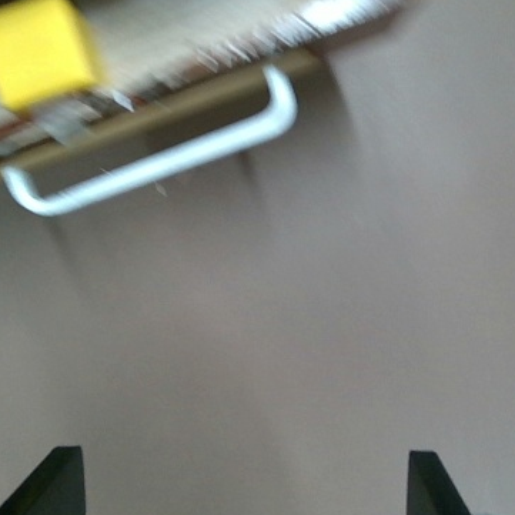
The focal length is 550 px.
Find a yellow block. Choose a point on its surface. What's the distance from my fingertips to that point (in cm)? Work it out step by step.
Where the fingertips would meet: at (251, 464), depth ≈ 16.4 cm
Yellow block: at (34, 46), depth ≈ 29.3 cm
Ahead = object depth - fingertip depth = 29.3 - 16.4 = 12.9 cm
Right of the fingertips ≈ -12.4 cm
Down from the fingertips ≈ -17.6 cm
Straight-line distance = √(ahead² + right² + down²) = √(12.9² + (-12.4)² + (-17.6)²) = 25.1 cm
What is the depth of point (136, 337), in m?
0.471
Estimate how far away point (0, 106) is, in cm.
33.9
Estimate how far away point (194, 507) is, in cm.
48.0
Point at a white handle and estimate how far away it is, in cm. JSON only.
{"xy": [273, 121], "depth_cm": 31.9}
